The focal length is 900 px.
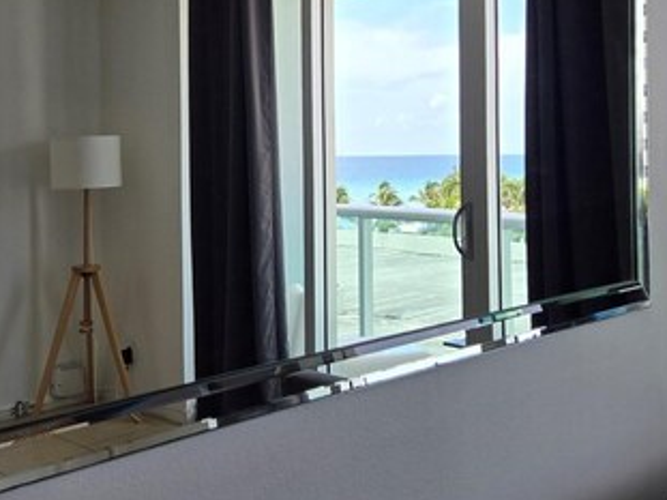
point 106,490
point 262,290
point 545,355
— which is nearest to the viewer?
point 106,490

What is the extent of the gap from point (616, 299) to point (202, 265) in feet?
3.08

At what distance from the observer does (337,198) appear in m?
1.22

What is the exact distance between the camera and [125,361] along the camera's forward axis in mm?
922

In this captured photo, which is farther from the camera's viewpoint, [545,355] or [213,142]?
[545,355]

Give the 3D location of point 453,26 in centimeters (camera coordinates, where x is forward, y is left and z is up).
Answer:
(140, -19, 35)

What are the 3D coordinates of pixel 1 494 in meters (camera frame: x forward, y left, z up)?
(0.85, 0.30, -0.22)

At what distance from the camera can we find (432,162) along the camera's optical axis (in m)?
1.39

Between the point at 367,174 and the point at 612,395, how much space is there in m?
0.74

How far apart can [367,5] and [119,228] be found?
1.74ft

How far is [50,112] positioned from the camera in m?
0.87

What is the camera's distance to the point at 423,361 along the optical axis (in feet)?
4.27

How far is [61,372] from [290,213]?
0.39m

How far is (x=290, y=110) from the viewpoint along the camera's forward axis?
1.15 m

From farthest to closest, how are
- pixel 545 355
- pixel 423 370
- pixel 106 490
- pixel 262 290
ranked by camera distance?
pixel 545 355 > pixel 423 370 > pixel 262 290 > pixel 106 490

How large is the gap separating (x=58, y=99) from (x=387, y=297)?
1.87ft

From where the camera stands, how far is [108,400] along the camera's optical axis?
0.92 meters

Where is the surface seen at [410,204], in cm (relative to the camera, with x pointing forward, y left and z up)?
(136, -12, 7)

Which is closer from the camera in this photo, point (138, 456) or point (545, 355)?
point (138, 456)

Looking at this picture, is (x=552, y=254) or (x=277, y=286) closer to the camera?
(x=277, y=286)

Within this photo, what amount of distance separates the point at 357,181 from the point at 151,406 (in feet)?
1.47

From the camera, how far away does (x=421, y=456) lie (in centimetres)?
133

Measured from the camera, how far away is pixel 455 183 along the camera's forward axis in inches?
56.6
